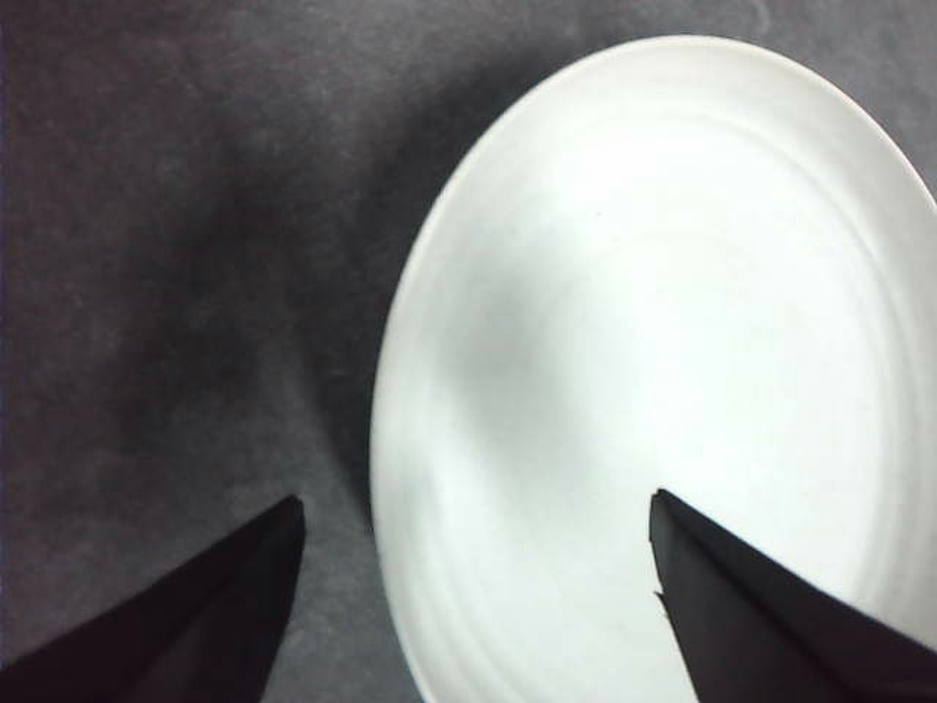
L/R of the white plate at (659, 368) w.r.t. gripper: right
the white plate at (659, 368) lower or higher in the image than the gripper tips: higher
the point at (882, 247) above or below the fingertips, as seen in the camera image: above
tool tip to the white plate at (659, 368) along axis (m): 0.075
